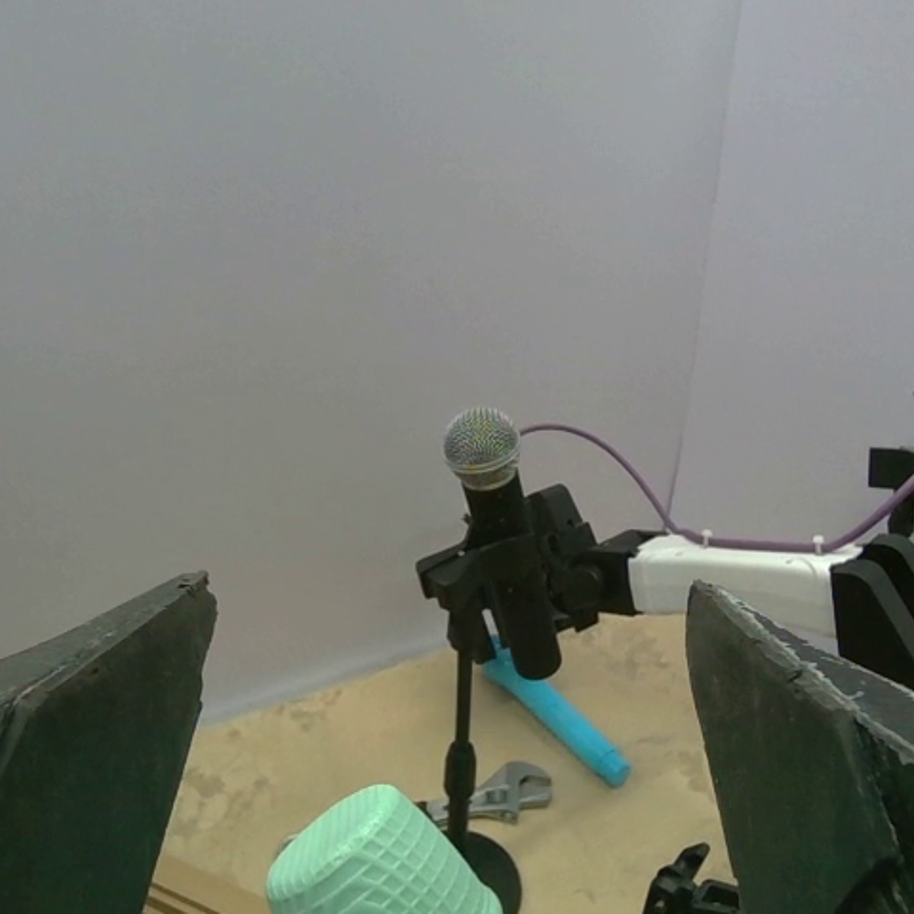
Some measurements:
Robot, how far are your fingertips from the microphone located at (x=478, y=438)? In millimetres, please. About 381 mm.
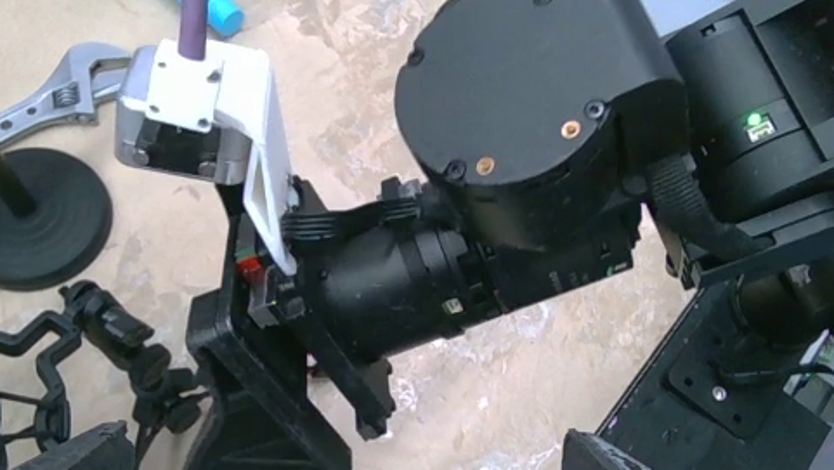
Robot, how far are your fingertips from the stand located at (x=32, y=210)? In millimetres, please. About 449 mm.
